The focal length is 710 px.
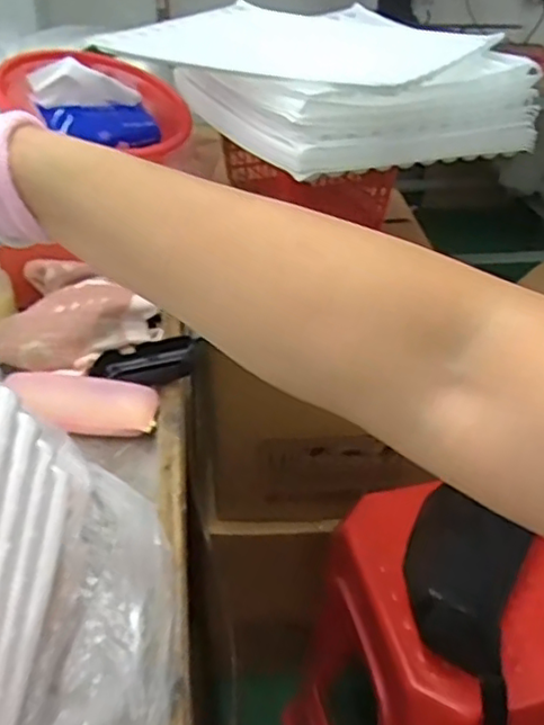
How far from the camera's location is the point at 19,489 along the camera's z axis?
49.2cm

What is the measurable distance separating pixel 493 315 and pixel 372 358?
51 mm

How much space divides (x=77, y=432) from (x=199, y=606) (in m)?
0.496

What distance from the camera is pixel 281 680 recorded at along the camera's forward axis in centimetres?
114.3

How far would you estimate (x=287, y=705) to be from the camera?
1122 mm

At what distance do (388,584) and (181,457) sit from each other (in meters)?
0.291

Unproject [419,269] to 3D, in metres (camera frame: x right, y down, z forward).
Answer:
(0.061, -0.039, 0.288)

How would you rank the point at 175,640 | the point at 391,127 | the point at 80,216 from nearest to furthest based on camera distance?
the point at 80,216 → the point at 175,640 → the point at 391,127

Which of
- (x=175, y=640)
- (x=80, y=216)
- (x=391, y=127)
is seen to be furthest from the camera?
(x=391, y=127)

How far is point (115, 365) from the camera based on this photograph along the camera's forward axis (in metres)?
0.750

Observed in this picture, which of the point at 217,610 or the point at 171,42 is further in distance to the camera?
the point at 217,610

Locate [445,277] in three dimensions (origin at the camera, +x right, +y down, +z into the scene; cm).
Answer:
(7.2, -3.5, 28.6)

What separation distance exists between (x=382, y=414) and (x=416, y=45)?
0.723 m

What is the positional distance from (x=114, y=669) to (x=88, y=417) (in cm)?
29.0

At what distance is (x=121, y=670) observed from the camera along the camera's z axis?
0.435 metres

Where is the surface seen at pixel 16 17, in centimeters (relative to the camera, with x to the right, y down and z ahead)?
(-74.6, -100.7, 202.1)

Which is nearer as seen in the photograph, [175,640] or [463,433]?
[463,433]

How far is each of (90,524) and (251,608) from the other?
554mm

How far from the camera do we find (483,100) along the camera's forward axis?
707 millimetres

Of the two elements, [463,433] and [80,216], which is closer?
[463,433]

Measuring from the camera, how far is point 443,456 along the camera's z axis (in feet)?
0.936

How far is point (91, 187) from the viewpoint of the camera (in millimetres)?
321

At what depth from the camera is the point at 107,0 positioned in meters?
1.832
